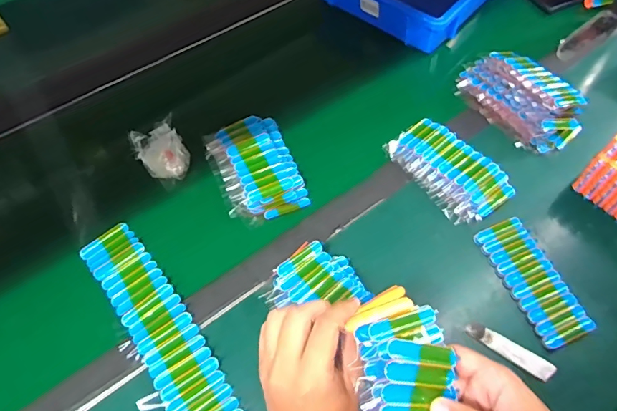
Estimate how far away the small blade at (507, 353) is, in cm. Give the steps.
Edges: (469, 324), (553, 376)
Physical size ≈ 11.0 cm
Size in the image = sqrt((553 - 469)^2 + (376 - 324)^2) = 99 px
Focal length ≈ 430 px
Distance from the camera = focal length * physical size / size in the image = 430 * 11.0 / 99 = 47.8 cm
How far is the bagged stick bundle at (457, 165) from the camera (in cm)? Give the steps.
Edges: (410, 126), (493, 212)
Physical size ≈ 16.4 cm
Size in the image = sqrt((493 - 410)^2 + (212 - 126)^2) = 120 px
Distance from the camera = focal length * physical size / size in the image = 430 * 16.4 / 120 = 58.8 cm
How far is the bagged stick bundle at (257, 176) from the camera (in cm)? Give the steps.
Edges: (237, 121), (276, 218)
Physical size ≈ 14.6 cm
Size in the image = sqrt((276 - 237)^2 + (218 - 121)^2) = 105 px
Distance from the camera = focal length * physical size / size in the image = 430 * 14.6 / 105 = 59.8 cm
